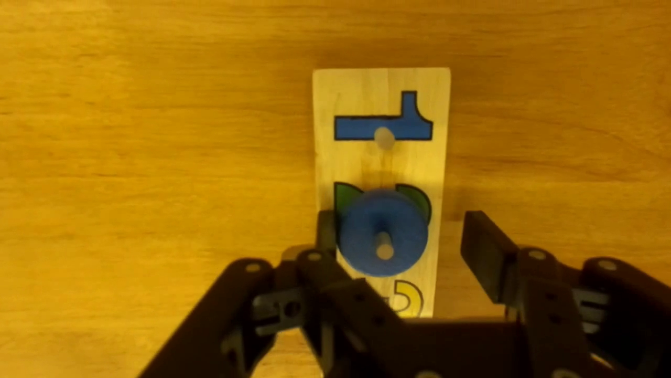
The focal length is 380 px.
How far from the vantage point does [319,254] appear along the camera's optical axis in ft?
0.400

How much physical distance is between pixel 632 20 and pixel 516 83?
48mm

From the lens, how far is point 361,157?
0.513 feet

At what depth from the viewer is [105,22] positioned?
15.5 centimetres

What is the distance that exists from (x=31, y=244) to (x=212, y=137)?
0.107 metres

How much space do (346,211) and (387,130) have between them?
36mm

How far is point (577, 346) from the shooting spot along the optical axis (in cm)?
7.7

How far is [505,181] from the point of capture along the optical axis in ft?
0.564

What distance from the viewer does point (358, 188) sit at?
0.159m

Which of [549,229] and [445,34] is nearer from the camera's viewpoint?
[445,34]

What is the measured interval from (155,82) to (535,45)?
156 mm

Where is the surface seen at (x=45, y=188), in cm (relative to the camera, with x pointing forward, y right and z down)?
(17.7, -13.3, -0.1)

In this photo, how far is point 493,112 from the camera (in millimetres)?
163

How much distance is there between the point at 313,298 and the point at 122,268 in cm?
12.7

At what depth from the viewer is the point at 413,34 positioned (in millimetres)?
154

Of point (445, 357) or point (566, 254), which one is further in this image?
point (566, 254)

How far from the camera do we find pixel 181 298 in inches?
7.63

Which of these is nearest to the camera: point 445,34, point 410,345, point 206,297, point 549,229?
point 410,345

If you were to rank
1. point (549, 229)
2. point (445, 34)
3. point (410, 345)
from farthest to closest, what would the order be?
point (549, 229) > point (445, 34) > point (410, 345)

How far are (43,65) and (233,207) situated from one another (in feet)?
0.318

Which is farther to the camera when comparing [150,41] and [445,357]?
[150,41]

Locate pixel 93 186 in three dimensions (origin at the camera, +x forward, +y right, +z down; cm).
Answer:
(17.6, -11.1, -0.2)

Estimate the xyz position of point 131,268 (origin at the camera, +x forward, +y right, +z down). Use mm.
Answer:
(189, -100, 38)
